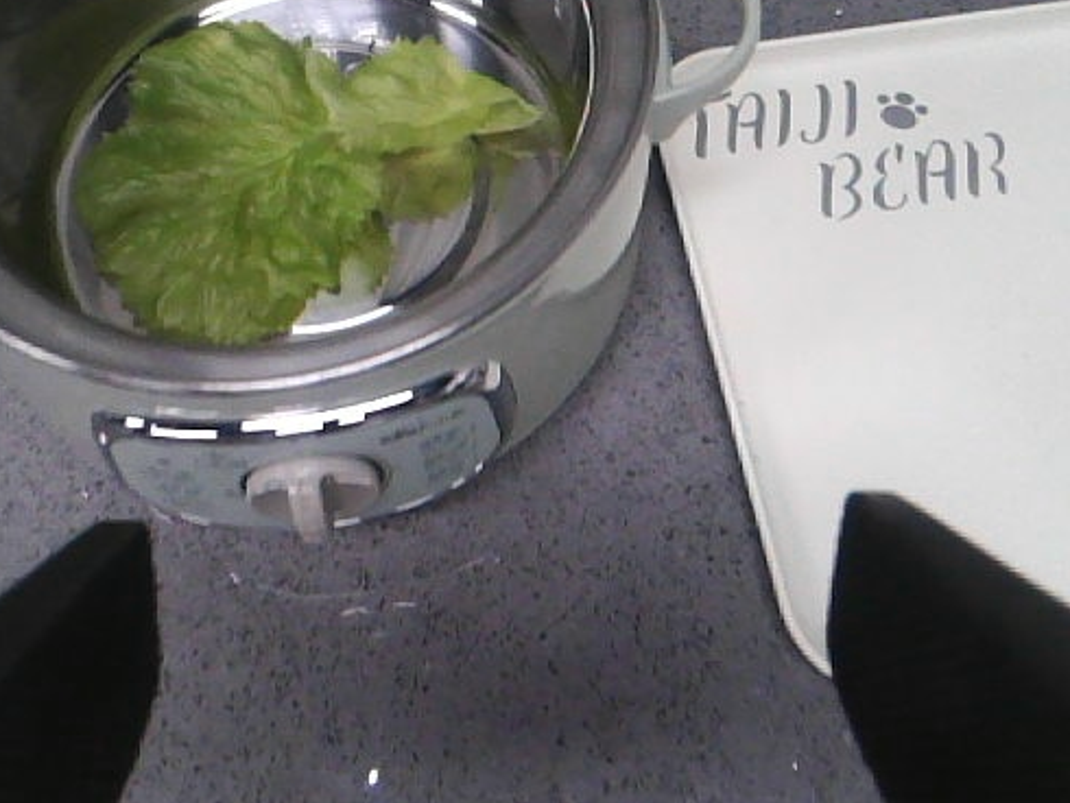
Prompt: Any idea how wide the bright green crinkly lettuce leaf at pixel x=258, y=171 is?
Response: approximately 12.8 cm

Prompt: What's the minimum gripper opening that fits around the round knob at pixel x=306, y=492?
Response: approximately 3.6 cm

Prompt: Estimate the distance that separates the cream-white tray at pixel x=946, y=219 and the round knob at pixel x=306, y=492.
Response: approximately 28.9 cm

